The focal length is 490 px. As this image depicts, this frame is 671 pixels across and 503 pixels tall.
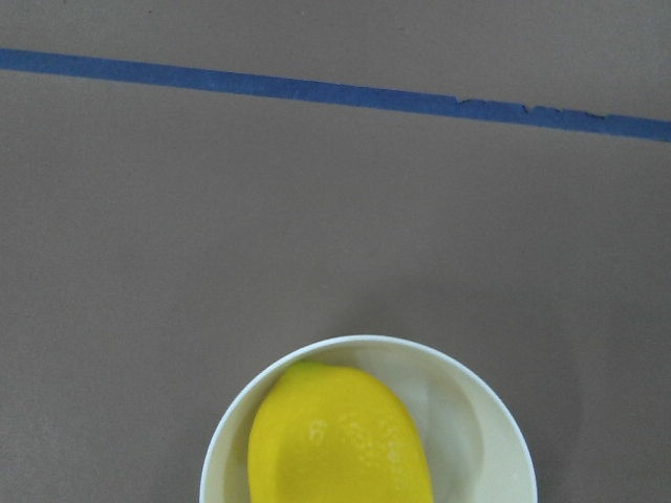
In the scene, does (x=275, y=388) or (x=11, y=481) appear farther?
(x=11, y=481)

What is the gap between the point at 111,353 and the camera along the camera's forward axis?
214 millimetres

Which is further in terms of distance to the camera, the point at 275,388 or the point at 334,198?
the point at 334,198

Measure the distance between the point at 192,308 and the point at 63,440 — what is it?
8.0 centimetres

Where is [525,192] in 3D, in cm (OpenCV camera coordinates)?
(8.5, -2.8, 21.7)

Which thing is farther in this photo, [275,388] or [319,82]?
[319,82]

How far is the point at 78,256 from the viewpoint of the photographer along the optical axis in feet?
0.707

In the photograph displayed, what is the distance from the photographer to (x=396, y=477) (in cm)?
16.8

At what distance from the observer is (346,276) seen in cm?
21.6

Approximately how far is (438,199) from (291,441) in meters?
0.118

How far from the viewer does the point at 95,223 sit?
0.708 feet

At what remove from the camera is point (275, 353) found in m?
0.215

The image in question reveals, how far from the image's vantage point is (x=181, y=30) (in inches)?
8.62

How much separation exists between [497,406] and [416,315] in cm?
5.0

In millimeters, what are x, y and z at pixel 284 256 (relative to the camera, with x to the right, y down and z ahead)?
(-23, 1, 216)

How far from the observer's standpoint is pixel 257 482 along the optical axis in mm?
175

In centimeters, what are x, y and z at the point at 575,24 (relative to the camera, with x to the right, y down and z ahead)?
(10.8, -10.4, 22.0)

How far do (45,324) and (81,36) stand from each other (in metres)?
0.130

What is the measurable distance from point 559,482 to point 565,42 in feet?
0.643

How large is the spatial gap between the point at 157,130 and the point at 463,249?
5.76 inches

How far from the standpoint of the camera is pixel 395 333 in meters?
0.215
